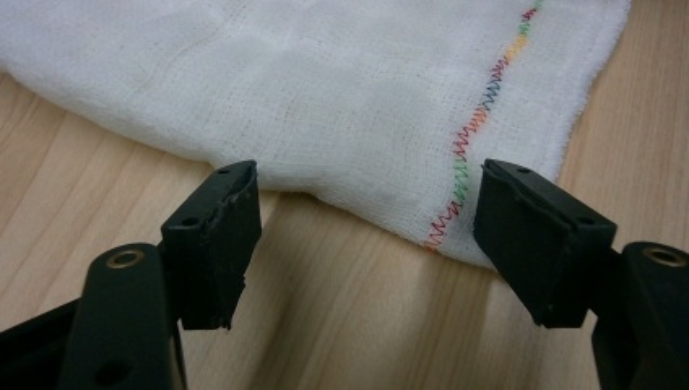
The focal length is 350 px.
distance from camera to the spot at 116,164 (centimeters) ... 11.5
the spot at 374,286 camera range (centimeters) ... 10.1
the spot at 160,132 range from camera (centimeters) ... 11.0
